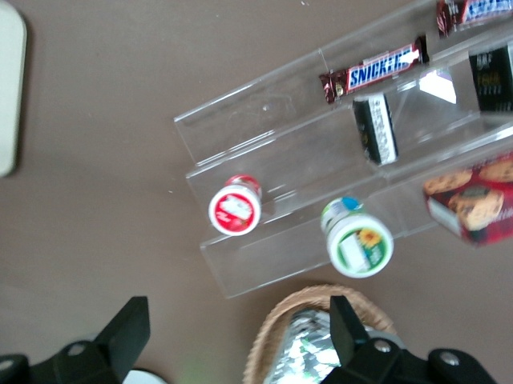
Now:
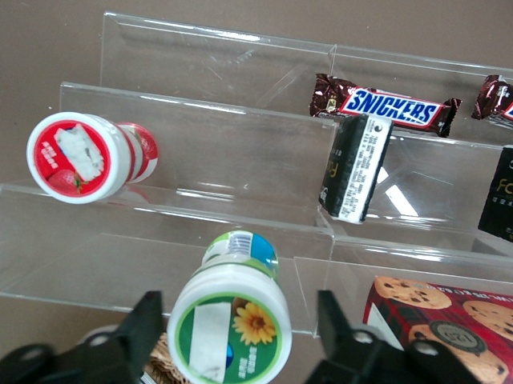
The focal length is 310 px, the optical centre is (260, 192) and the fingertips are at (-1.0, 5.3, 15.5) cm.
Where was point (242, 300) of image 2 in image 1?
[357, 231]
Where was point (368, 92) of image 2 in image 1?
[358, 68]
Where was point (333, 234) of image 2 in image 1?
[384, 173]
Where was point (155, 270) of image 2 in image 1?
[299, 245]
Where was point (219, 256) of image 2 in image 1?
[332, 219]
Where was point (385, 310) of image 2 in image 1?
[436, 199]
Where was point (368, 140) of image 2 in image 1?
[375, 113]
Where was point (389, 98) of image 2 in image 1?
[374, 64]
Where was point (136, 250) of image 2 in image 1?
[280, 241]
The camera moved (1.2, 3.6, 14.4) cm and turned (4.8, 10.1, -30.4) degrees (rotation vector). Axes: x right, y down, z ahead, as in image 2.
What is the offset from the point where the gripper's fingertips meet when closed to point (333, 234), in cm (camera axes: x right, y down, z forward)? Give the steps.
In image 1: (384, 173)
Lens distortion: small
Corrected for the turn = (384, 173) rotated by (-4.8, -10.1, 30.4) degrees = (314, 247)
Disparity in x = 314 - 333 = -19 px
Pixels from centre = 314 - 260 = 54 px
Depth = (focal length · move right - pixels from centre · move ahead) / disparity = (310 · 1.2 - 54 · 14.4) / (-19) = (372 - 777.6) / (-19) = -405.6 / (-19) = 21.3 cm
Right of the camera = (x - centre x) · depth / focal length = (333 - 260) · 21.3 / 310 = 5.0 cm
Down from the camera = (y - centre y) · depth / focal length = (234 - 192) · 21.3 / 310 = 2.9 cm
From the fingertips = (right, down, depth) - fingertips = (5.0, 2.9, 21.3) - (-1.0, 5.3, 15.5) = (6.0, -2.4, 5.8) cm
Between the fingers? no
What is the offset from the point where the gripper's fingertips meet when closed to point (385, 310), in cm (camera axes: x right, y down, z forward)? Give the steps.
In image 1: (436, 199)
Lens distortion: small
Corrected for the turn = (436, 199) rotated by (-4.8, -10.1, 30.4) degrees = (342, 292)
Disparity in x = 342 - 385 = -43 px
Pixels from centre = 342 - 260 = 82 px
Depth = (focal length · move right - pixels from centre · move ahead) / disparity = (310 · 1.2 - 82 · 14.4) / (-43) = (372 - 1180.8) / (-43) = -808.8 / (-43) = 18.8 cm
Right of the camera ≈ 7.7 cm
Down from the camera ≈ 7.3 cm
From the fingertips = (right, down, depth) - fingertips = (7.7, 7.3, 18.8) - (-1.0, 5.3, 15.5) = (8.7, 2.0, 3.3) cm
Between the fingers? no
